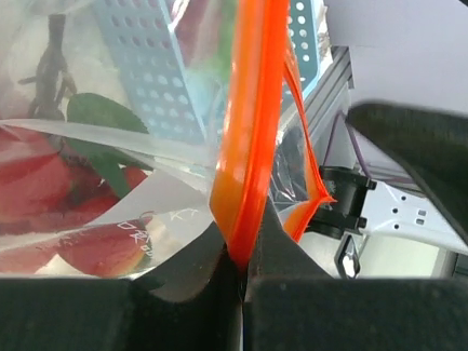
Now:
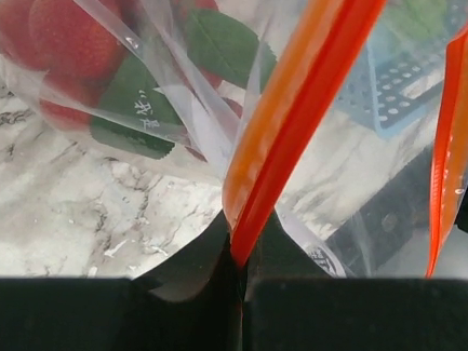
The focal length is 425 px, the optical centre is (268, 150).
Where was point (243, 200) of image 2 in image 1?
moved
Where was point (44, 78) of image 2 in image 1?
out of view
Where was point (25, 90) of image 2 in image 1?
out of view
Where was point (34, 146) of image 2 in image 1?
out of view
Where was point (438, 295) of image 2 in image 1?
on the gripper
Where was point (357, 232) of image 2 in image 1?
hidden
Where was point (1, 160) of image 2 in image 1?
out of view
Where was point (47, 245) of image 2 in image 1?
out of view
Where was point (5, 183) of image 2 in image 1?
out of view
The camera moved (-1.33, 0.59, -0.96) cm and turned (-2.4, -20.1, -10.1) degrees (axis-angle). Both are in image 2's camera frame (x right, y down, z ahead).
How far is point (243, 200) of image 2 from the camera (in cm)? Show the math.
Same point in image 1: it moved, so can't triangulate
Depth by eye ≈ 9.6 cm
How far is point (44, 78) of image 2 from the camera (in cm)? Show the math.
Same point in image 1: out of view, so can't triangulate
Depth by eye ≈ 25.2 cm
